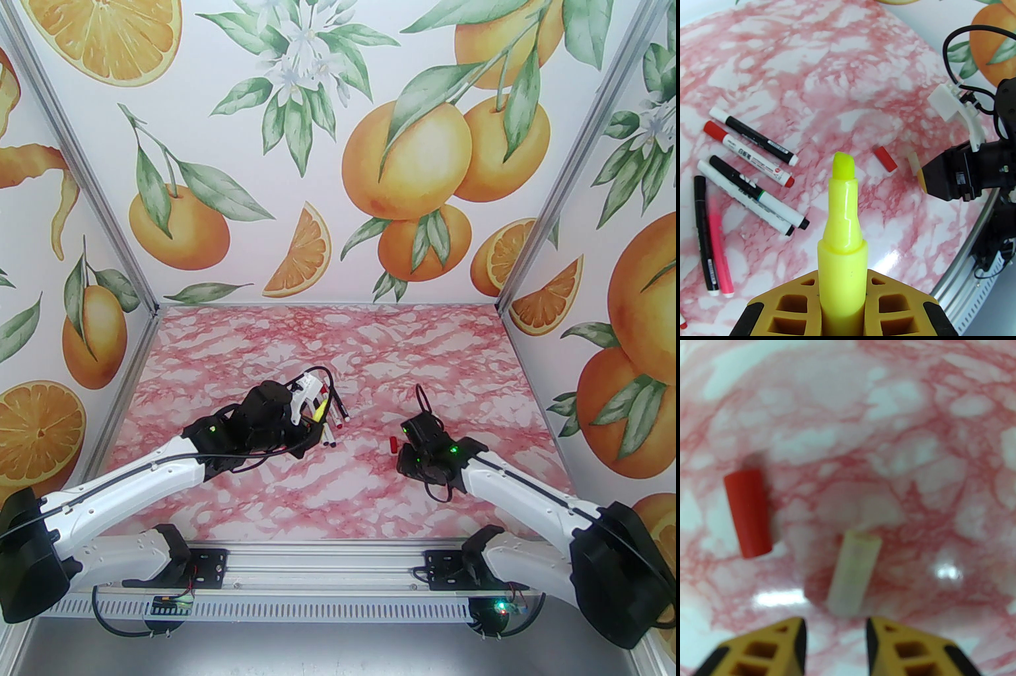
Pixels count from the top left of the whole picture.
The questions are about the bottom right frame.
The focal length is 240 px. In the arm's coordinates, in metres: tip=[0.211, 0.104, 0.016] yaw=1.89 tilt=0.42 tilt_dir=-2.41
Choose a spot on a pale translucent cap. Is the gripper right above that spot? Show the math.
Pale translucent cap: at (856, 571)
Spot straight below the gripper: (847, 613)
Offset right in the picture ≈ 0.003 m
Offset up in the picture ≈ 0.023 m
Picture right, in the arm's axes = (cos(yaw), sin(yaw)) = (cos(1.89), sin(1.89)) = (-0.314, 0.949)
Picture up, in the arm's axes = (-sin(yaw), cos(yaw)) = (-0.949, -0.314)
Move = offset right × picture right + offset up × picture up = 0.003 × (-0.314, 0.949) + 0.023 × (-0.949, -0.314) = (-0.023, -0.004) m
Target = tip + move = (0.211, 0.104) + (-0.023, -0.004) = (0.188, 0.100) m
Distance to move = √((-0.023)² + (-0.004)²) = 0.023 m
Lined up (within 0.02 m)? 0.023 ≥ 0.02, so no
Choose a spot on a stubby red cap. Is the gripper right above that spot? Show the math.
Stubby red cap: at (747, 513)
Spot straight below the gripper: (847, 613)
Offset right in the picture ≈ -0.042 m
Offset up in the picture ≈ 0.049 m
Picture right, in the arm's axes = (cos(yaw), sin(yaw)) = (cos(1.89), sin(1.89)) = (-0.314, 0.949)
Picture up, in the arm's axes = (-sin(yaw), cos(yaw)) = (-0.949, -0.314)
Move = offset right × picture right + offset up × picture up = -0.042 × (-0.314, 0.949) + 0.049 × (-0.949, -0.314) = (-0.033, -0.055) m
Target = tip + move = (0.211, 0.104) + (-0.033, -0.055) = (0.178, 0.049) m
Distance to move = √((-0.033)² + (-0.055)²) = 0.064 m
Lined up (within 0.02 m)? 0.064 ≥ 0.02, so no
